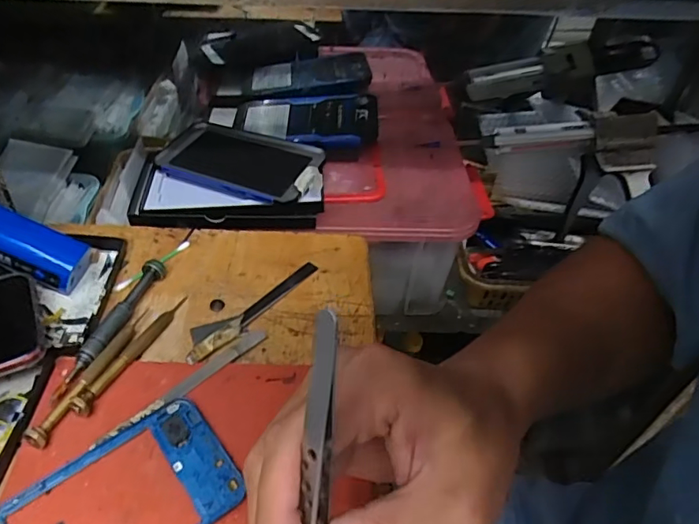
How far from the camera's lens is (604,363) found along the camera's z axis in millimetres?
340

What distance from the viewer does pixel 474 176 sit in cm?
61.6

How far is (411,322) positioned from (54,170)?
44.7 cm

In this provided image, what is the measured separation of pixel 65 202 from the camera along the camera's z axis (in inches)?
22.51

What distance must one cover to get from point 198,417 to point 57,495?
0.083 m

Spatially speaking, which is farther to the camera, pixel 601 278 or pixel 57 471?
pixel 601 278

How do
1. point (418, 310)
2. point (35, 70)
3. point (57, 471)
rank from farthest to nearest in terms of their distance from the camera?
point (35, 70), point (418, 310), point (57, 471)

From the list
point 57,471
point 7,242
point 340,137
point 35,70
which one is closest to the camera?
point 57,471

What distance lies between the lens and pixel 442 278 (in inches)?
22.93

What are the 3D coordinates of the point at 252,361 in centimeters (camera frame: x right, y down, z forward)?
(-6.6, 6.7, 35.8)

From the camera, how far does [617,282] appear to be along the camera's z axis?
351mm

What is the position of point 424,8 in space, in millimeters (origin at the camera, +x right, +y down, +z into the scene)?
(46, -157, 320)

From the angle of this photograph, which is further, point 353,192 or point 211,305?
point 353,192

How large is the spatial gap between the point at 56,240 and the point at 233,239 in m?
0.136

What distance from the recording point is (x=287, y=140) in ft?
1.744

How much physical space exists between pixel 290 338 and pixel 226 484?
0.356 ft

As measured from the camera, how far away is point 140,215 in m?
0.458

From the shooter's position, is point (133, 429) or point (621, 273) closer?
point (133, 429)

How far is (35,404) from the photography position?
316mm

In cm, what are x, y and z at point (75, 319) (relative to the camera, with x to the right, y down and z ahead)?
(-19.6, 4.1, 36.0)

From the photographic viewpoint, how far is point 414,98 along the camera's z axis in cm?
65.3

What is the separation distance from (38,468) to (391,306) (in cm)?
39.9

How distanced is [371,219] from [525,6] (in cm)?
23.5
